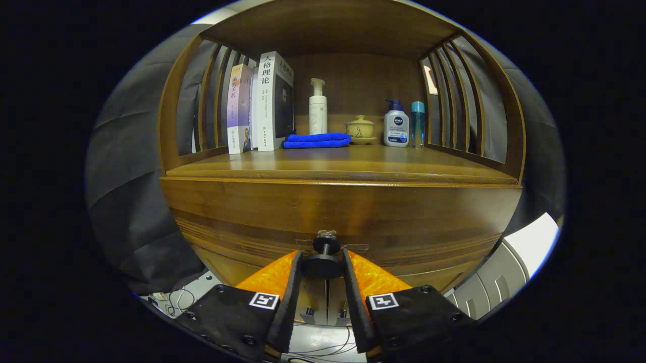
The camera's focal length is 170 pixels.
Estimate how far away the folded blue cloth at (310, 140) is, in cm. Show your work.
Real size ~ 13.4 cm
Edge pixels: (284, 142), (351, 139)
Apparent size = sqrt((351 - 284)**2 + (142 - 139)**2) = 67 px
Depth = focal length * real size / apparent size = 170 * 13.4 / 67 = 34.0 cm
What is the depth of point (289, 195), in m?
0.145
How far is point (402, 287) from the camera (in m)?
0.075
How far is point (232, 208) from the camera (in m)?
0.158
